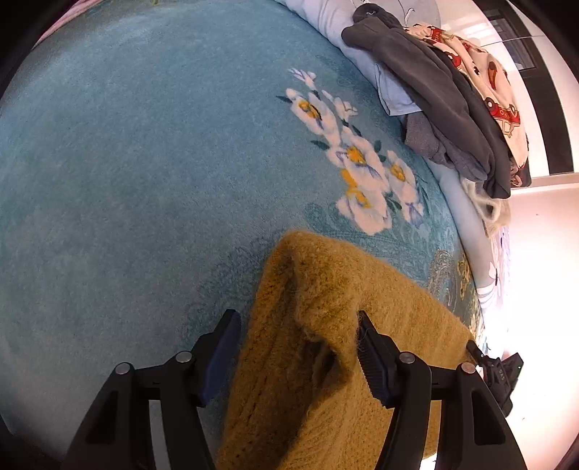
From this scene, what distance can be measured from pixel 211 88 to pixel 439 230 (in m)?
0.351

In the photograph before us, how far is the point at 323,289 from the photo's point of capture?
0.112 m

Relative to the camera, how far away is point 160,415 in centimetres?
9.7

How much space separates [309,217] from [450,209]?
1.050ft

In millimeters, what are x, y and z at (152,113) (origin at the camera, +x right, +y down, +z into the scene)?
(-96, -95, 106)

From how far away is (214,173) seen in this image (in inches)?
5.16

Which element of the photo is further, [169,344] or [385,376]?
[169,344]

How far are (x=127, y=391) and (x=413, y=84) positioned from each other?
1.087ft

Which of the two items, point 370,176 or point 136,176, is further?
point 370,176

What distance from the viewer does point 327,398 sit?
10.8cm

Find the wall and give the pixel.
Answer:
[543,235]

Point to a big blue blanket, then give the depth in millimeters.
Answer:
(127, 181), 100 millimeters

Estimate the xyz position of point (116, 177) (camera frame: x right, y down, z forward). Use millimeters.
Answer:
(-106, -46, 96)

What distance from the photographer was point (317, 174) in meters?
0.176

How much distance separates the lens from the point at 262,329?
12.8cm

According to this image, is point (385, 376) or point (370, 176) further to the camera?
point (370, 176)

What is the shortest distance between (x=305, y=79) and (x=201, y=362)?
0.825 ft

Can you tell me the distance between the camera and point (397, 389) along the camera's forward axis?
0.062 metres

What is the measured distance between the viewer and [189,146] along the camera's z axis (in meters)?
0.122
